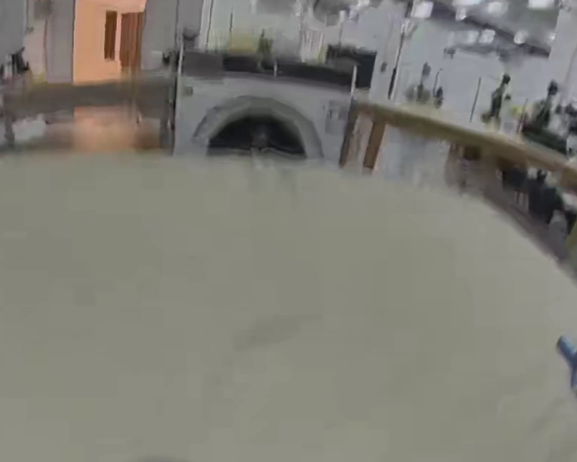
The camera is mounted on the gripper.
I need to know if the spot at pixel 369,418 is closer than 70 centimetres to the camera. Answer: Yes
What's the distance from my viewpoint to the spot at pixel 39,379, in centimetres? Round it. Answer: 28
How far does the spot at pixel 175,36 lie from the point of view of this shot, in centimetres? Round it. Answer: 566
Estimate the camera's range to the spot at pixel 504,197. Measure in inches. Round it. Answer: 166
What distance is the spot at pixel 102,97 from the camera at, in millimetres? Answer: 1446
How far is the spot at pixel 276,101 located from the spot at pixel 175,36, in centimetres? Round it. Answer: 523
